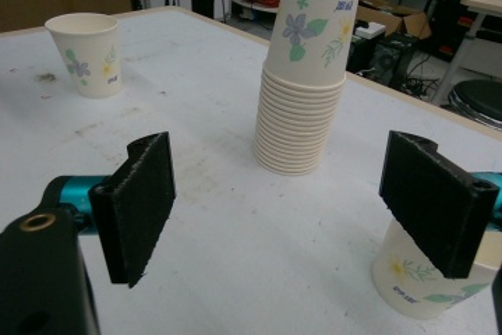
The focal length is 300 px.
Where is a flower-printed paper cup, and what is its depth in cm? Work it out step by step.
Pixel: (314, 24)
Edge pixels: (273, 32), (349, 46)
Apparent span = √((349 − 273)² + (46 − 32)²) = 77 px
Real span ≈ 5.9 cm
Distance = focal length × real span ÷ apparent span = 300 × 5.9 ÷ 77 = 23.0 cm
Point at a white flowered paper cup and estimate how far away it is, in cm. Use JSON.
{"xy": [413, 286], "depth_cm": 18.2}
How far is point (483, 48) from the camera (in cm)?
147.5
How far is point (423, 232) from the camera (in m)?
0.09
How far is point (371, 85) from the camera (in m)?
0.47
